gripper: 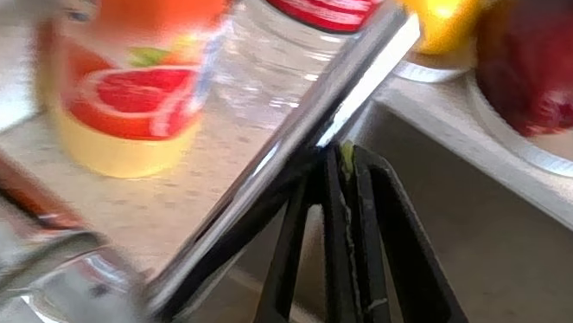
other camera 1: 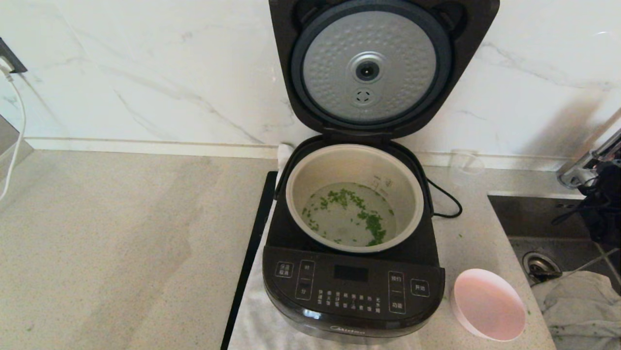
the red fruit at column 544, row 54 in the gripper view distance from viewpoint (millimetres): 320
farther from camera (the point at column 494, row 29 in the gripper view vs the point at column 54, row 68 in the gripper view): point at column 494, row 29 in the gripper view
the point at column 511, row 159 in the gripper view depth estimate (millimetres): 334
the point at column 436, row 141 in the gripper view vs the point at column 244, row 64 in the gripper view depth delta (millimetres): 84
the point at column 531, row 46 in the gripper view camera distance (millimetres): 324
